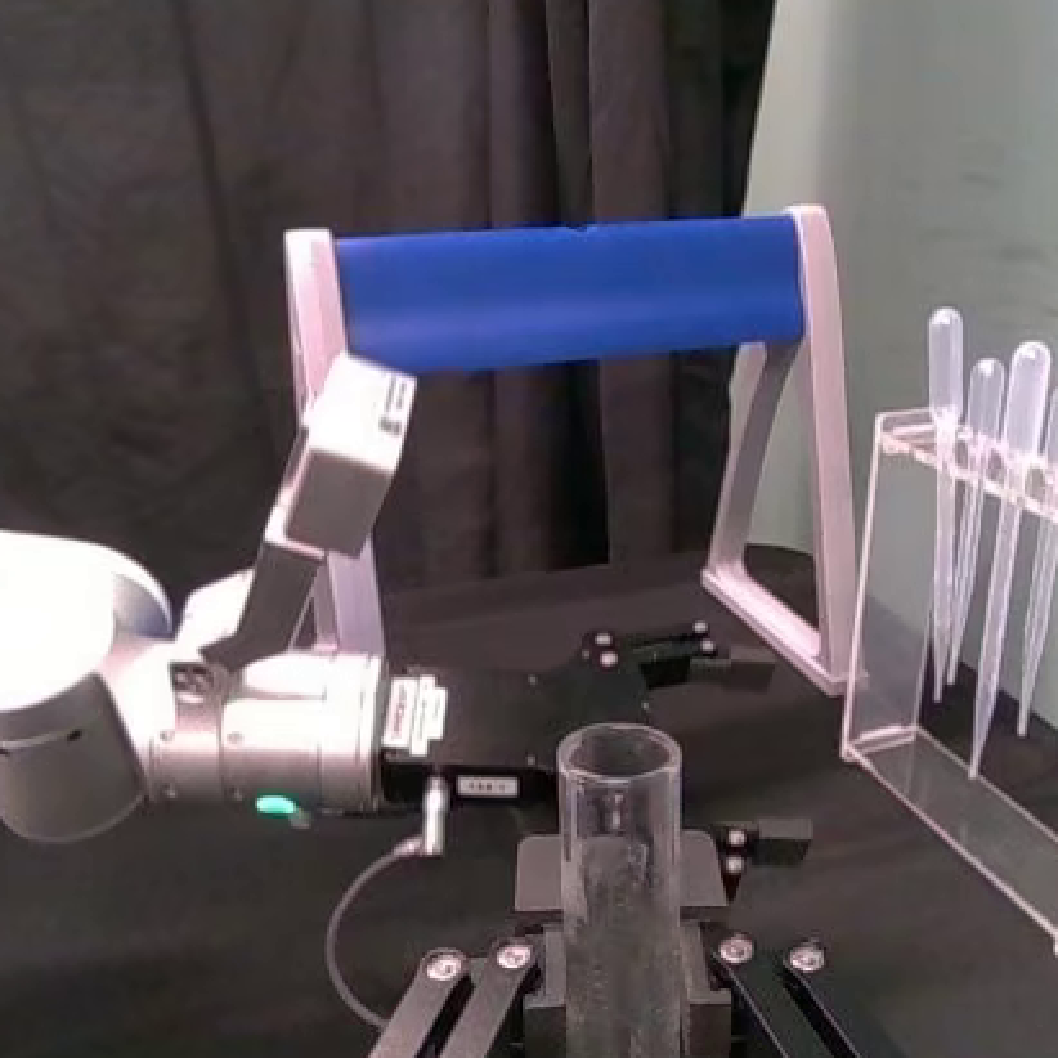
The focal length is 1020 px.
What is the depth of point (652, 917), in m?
0.142
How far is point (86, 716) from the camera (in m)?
0.337
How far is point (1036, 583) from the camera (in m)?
0.442
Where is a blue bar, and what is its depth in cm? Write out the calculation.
Pixel: (490, 299)
Edge pixels: (566, 227), (574, 358)
Size in pixels = sqrt((574 - 566)**2 + (358 - 227)**2) = 131 px
True size ~ 7.0 cm
Distance from the camera = focal length * true size / size in pixels = 1020 * 7.0 / 131 = 54.5 cm
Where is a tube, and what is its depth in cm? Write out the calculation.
Pixel: (634, 946)
Edge pixels: (562, 898), (678, 898)
Size in pixels = 678 - 562 = 116 px
True size ~ 1.6 cm
Distance from the camera = focal length * true size / size in pixels = 1020 * 1.6 / 116 = 14.1 cm
